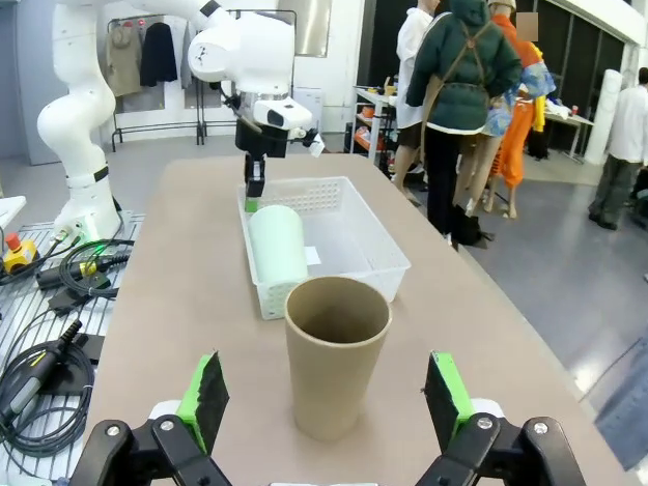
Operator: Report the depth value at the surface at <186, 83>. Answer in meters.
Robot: 3.580 meters
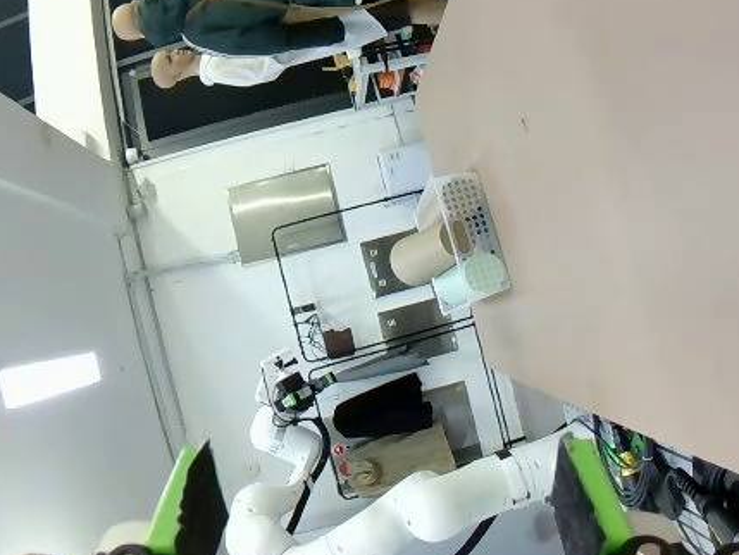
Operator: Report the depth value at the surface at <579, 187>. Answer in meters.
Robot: 0.603 meters
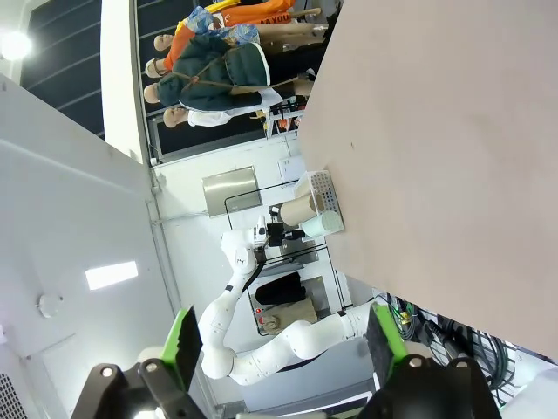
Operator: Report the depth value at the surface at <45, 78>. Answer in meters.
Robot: 3.709 meters
